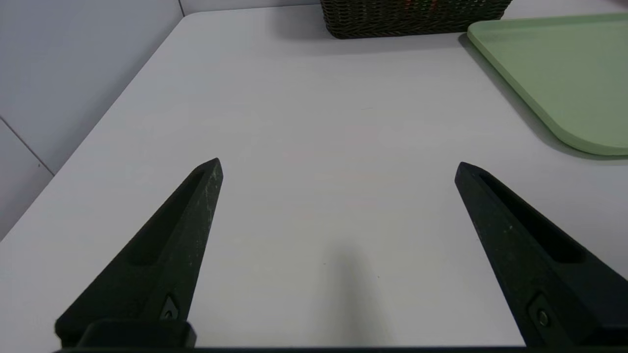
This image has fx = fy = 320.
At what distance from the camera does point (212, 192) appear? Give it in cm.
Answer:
Around 11.2 centimetres.
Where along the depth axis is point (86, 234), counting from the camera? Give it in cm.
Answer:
21.9 centimetres from the camera.
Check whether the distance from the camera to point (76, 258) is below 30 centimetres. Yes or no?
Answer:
yes
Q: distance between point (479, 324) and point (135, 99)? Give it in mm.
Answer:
It's about 377 millimetres.
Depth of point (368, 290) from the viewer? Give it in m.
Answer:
Close to 0.179 metres.
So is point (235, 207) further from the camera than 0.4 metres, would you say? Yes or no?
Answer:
no
